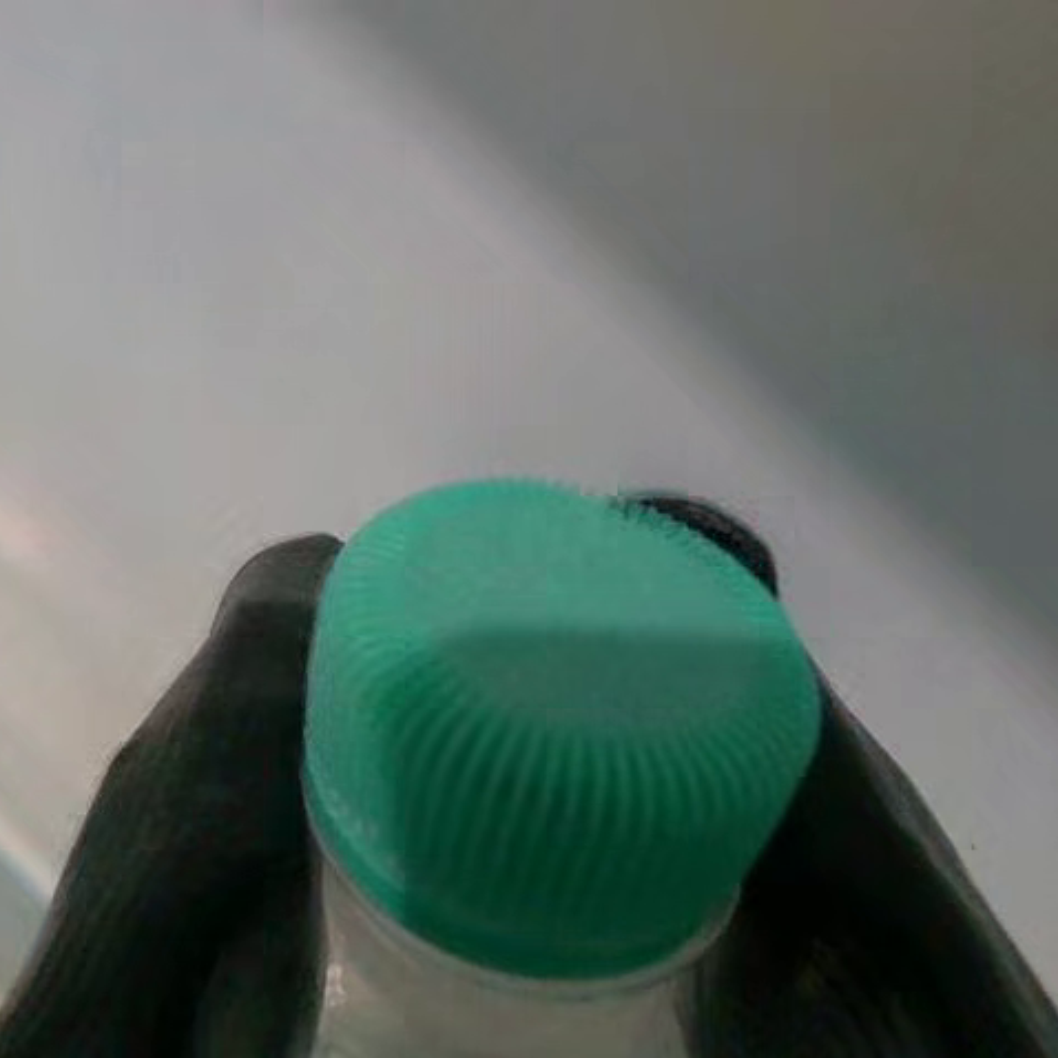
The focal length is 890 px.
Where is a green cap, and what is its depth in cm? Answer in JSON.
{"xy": [516, 596], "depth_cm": 6.2}
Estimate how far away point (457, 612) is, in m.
0.06
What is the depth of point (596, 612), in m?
0.06
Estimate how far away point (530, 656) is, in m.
0.06
